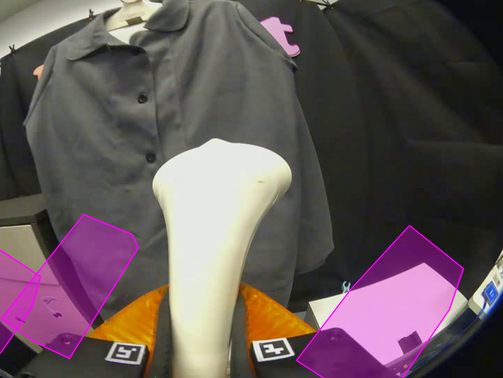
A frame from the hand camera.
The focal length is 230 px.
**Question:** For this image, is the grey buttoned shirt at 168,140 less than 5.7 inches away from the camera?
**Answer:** no

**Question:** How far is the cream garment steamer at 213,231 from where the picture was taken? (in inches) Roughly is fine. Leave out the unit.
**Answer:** 5

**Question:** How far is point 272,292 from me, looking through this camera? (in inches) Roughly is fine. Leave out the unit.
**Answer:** 14

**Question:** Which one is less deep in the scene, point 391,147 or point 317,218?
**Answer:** point 317,218

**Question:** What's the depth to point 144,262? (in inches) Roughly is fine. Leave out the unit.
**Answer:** 12

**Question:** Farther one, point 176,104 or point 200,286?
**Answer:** point 176,104

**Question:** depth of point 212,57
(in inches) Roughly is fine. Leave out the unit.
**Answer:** 11

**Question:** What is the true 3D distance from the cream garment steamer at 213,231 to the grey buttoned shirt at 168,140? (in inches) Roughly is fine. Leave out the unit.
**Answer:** 9

